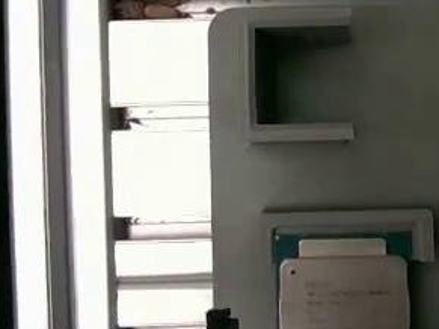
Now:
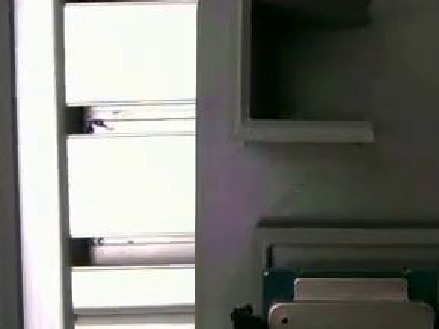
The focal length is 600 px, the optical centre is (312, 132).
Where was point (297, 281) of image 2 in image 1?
[301, 242]
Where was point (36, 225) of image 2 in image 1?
[85, 207]
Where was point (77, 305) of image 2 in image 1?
[120, 273]
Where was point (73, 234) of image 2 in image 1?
[115, 214]
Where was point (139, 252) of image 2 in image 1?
[169, 230]
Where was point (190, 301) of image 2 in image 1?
[210, 271]
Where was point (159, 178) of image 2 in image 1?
[187, 167]
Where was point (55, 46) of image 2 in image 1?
[99, 57]
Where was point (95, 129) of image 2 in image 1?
[133, 126]
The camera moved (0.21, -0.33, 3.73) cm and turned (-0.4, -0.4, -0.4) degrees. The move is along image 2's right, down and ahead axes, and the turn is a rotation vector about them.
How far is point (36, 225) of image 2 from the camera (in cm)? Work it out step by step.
In image 1: (85, 207)
Lens distortion: small
Without the rotation = (85, 207) rotated by (0.4, 0.4, 0.4) degrees = (89, 201)
Shift in x = 89 - 36 = 53 px
Pixels from centre = 89 - 312 = -223 px
Depth = (focal length * move right - pixels from centre * move ahead) / shift = (600 * 0.21 - (-223) * 3.73) / 53 = (126 - (-831.79)) / 53 = 957.79 / 53 = 18.1 cm
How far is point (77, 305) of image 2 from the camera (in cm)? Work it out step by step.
In image 1: (120, 273)
Lens distortion: small
Without the rotation = (120, 273) rotated by (0.4, 0.4, 0.4) degrees = (124, 267)
Shift in x = 124 - 77 = 47 px
Pixels from centre = 124 - 312 = -188 px
Depth = (focal length * move right - pixels from centre * move ahead) / shift = (600 * 0.21 - (-188) * 3.73) / 47 = (126 - (-701.24)) / 47 = 827.24 / 47 = 17.6 cm
